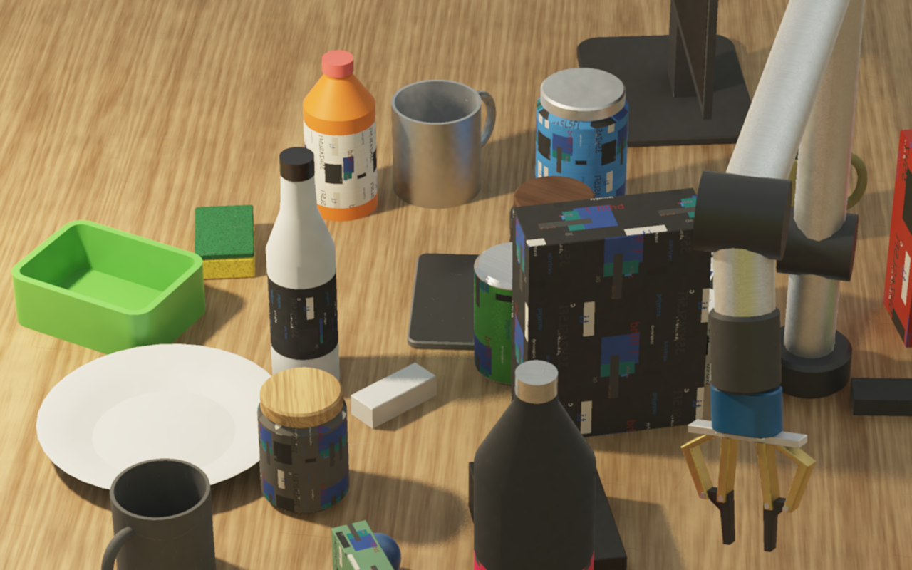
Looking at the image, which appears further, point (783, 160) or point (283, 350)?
point (283, 350)

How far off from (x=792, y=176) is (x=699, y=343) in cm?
30.4

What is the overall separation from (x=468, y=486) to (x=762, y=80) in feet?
1.466

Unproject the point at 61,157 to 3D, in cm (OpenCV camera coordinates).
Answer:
(-39.9, -12.9, 275.6)

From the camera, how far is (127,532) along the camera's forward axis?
6.991ft

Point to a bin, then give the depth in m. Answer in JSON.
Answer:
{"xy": [108, 288], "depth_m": 2.551}

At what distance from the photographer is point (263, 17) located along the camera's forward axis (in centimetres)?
300.3

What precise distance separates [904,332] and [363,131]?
548 millimetres

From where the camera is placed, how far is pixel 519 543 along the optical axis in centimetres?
193.8

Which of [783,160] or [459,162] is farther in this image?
[459,162]

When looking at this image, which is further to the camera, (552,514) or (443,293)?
(443,293)

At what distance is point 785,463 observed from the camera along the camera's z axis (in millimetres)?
2329

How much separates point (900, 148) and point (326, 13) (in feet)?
2.655

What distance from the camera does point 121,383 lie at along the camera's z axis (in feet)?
7.915

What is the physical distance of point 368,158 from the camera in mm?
2628

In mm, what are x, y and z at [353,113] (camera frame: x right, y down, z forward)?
(-97, -163, 2593)

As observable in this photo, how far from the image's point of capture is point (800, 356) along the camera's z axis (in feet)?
7.872

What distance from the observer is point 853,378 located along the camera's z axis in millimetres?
2402
